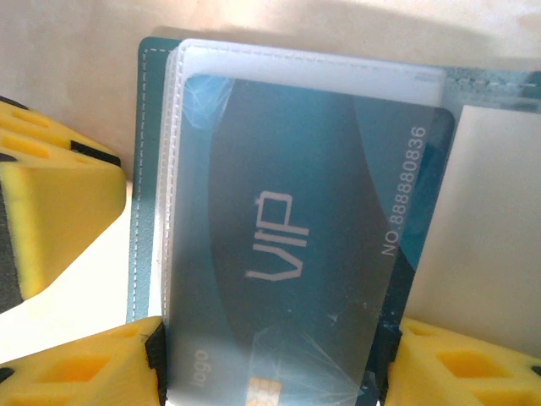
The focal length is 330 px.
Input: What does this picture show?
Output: It shows a blue VIP card in a clear sleeve of an open teal holder, with yellow gripper parts around it.
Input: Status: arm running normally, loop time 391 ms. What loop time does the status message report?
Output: 391 ms
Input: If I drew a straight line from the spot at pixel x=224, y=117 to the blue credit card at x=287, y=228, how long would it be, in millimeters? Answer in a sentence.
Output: That's roughly 26 millimeters.
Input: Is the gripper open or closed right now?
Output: Open
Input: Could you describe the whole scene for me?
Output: A dark teal holder with stitched edges lies open on a pale surface, with a blue card tucked into its clear plastic sleeve. The card is turned sideways and has VIP printed on it, along with a number and a gold chip. Yellow gripper parts with black pieces reach in from the left and bottom of the view.
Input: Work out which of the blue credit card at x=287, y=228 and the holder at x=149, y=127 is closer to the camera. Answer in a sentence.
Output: The blue credit card sits closer.
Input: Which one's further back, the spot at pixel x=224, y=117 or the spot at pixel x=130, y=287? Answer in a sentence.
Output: The more distant is the spot at pixel x=130, y=287.
